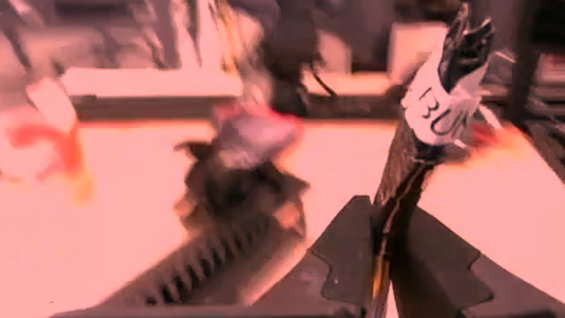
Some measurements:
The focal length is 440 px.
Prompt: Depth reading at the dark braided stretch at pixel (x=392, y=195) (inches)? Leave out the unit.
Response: 3.2

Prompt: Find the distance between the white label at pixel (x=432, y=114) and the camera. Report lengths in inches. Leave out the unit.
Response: 2.6

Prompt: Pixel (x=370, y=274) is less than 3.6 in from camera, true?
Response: yep

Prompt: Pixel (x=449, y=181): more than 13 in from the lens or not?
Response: yep

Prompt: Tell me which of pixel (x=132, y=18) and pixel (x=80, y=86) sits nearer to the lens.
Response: pixel (x=80, y=86)

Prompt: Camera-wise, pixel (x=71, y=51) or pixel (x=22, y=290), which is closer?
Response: pixel (x=22, y=290)

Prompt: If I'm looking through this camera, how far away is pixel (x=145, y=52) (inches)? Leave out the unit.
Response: 117.3

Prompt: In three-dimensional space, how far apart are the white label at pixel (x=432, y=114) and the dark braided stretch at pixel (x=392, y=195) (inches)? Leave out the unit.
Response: 0.8

